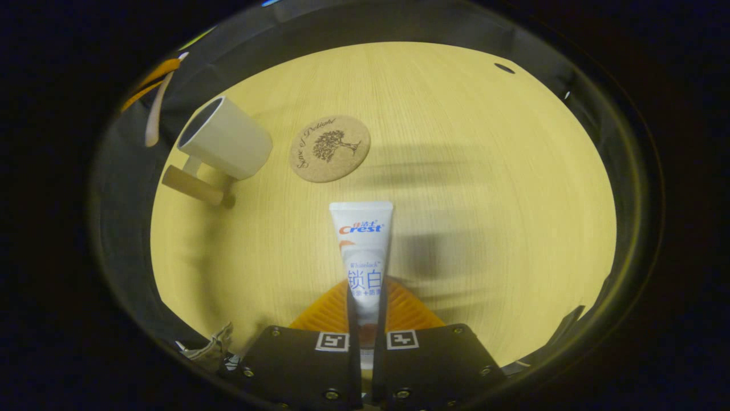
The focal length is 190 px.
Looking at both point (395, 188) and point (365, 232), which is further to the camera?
point (395, 188)

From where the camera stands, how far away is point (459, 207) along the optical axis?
0.155 m

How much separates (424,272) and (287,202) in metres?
0.159

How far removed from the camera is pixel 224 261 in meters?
0.184

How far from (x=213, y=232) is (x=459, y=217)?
0.315m

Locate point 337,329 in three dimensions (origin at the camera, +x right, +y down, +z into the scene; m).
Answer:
(-0.015, 0.072, 0.078)

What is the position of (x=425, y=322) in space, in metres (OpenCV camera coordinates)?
(0.034, 0.072, 0.081)

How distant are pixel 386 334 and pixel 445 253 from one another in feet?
0.337

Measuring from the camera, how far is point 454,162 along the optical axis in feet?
0.544

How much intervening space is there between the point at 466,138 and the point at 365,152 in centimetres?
11.6

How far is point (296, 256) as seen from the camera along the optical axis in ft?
0.556

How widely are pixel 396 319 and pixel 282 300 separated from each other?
0.136m

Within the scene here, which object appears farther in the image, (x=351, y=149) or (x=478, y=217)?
(x=351, y=149)

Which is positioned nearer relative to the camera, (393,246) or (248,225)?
(393,246)

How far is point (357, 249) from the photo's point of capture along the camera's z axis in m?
0.140

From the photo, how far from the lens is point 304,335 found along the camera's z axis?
0.064 m

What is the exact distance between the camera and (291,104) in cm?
24.0

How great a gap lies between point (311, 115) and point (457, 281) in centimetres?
28.7

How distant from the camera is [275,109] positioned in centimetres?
24.3

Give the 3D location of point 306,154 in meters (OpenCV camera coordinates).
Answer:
(-0.068, -0.071, 0.193)

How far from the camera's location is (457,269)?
0.142m
